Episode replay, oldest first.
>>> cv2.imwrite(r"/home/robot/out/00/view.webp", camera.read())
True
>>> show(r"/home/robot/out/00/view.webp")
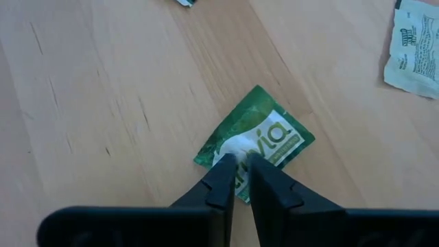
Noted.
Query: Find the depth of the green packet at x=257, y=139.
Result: About 11.5 cm
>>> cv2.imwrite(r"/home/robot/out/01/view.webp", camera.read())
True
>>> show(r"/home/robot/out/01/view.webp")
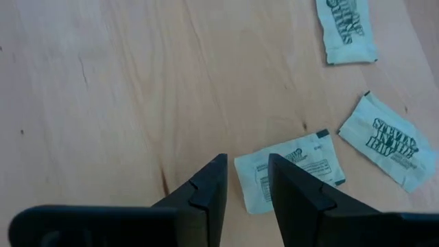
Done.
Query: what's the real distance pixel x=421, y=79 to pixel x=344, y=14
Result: About 7.0 cm
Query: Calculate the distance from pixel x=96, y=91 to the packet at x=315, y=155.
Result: About 13.4 cm
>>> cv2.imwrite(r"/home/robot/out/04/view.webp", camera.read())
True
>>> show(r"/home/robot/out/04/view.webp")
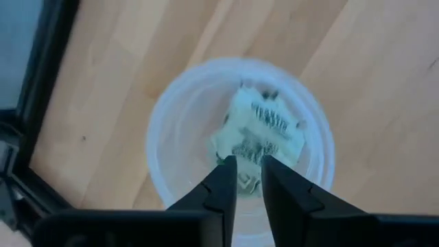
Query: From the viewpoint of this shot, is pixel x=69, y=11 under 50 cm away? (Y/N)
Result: Y
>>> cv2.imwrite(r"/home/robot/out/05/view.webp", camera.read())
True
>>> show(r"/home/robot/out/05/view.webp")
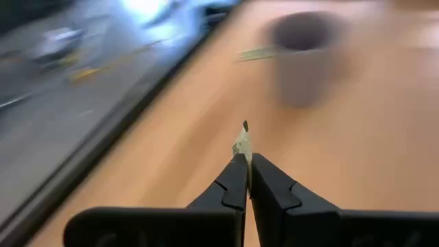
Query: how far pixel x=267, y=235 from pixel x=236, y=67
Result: About 37.1 cm
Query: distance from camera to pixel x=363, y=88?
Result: About 32.2 cm
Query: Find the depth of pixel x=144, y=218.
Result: About 3.5 cm
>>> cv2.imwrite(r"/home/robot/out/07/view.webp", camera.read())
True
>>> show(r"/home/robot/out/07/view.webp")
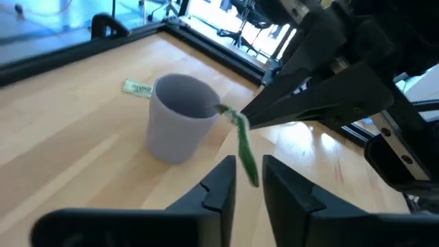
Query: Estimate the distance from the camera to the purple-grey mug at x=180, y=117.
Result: About 24.8 cm
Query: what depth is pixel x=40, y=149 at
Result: About 25.7 cm
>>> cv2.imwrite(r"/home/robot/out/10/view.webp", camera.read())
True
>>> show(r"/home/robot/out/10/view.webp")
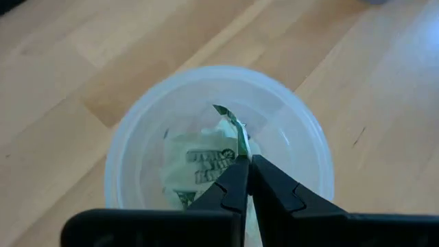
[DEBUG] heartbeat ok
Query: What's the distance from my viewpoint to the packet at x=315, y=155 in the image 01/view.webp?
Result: About 13.5 cm
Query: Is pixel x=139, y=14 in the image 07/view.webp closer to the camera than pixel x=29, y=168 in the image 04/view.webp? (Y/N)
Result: N
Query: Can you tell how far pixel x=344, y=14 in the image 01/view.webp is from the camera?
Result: About 14.8 cm
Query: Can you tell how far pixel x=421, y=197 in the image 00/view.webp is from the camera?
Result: About 11.3 cm
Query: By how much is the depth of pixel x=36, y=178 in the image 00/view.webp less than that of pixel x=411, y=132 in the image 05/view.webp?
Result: 15.2 cm
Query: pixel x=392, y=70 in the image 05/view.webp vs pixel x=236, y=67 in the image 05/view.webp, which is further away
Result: Pixel x=236, y=67 in the image 05/view.webp
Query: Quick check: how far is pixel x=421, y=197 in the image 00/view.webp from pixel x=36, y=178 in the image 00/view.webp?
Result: About 19.7 cm
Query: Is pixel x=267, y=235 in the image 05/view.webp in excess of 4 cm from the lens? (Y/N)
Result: Y
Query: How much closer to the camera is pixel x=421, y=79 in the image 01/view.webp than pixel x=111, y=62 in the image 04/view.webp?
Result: 9.6 cm
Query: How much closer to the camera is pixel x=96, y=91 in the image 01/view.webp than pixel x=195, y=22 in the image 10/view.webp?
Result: 9.9 cm
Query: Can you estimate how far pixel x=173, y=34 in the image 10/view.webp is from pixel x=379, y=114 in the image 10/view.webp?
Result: About 22.2 cm
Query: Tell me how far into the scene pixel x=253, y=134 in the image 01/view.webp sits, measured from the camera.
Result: About 13.2 cm
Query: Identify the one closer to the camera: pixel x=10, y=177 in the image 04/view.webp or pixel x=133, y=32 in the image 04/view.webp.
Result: Pixel x=133, y=32 in the image 04/view.webp
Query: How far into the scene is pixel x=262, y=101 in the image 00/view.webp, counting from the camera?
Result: About 11.9 cm
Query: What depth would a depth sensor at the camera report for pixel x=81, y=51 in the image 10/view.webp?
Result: About 20.2 cm
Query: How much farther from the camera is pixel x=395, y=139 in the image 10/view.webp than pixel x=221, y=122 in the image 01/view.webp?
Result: 8.8 cm
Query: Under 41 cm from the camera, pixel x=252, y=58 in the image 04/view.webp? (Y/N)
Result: Y
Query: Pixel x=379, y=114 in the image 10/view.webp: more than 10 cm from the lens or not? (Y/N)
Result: Y
